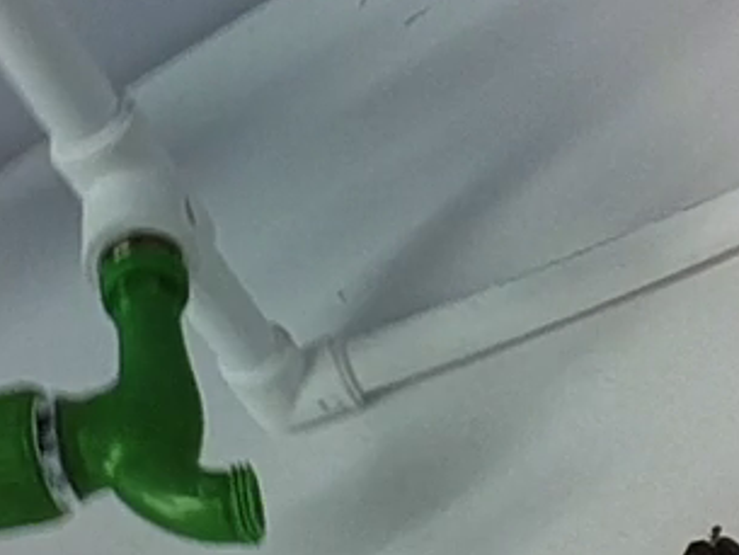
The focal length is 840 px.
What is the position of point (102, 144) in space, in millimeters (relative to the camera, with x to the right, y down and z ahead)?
(-87, -43, 260)

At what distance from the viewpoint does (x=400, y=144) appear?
1.643 feet

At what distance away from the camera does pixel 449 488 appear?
1.100 feet

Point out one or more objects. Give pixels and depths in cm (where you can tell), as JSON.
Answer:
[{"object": "bright-green water faucet", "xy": [122, 422]}, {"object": "white fitting", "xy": [144, 209], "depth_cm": 26.0}]

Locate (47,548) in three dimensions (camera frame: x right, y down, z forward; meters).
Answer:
(-0.154, 0.135, 0.373)

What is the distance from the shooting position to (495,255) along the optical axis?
414 mm

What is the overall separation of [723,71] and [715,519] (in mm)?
274

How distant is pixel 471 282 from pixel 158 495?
9.43 inches

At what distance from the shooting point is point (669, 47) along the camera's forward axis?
1.563ft

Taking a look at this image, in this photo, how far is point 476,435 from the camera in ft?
1.146

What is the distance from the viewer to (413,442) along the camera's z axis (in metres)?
0.356

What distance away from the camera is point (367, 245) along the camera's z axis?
0.449 m

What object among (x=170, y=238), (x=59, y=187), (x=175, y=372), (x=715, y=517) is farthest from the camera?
(x=59, y=187)

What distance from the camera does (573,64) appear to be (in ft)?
1.632

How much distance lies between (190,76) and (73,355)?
0.911ft

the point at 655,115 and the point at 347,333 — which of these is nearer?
the point at 347,333

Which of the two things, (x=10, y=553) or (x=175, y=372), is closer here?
(x=175, y=372)

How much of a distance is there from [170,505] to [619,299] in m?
0.243
